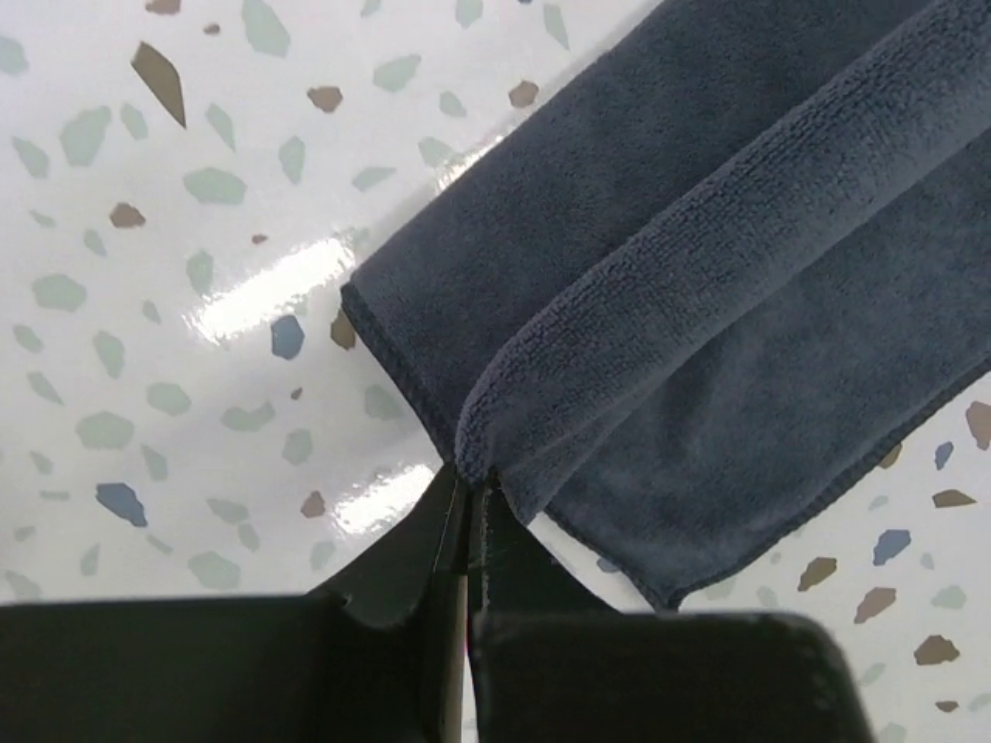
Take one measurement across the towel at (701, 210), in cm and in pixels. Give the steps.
True size ≈ 17.9 cm
Endpoints: (584, 71), (896, 442)
Size in the image = √((896 − 584)² + (442 − 71)²) = 485 px
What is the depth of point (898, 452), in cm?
23.6
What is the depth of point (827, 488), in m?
0.232
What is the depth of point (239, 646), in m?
0.031
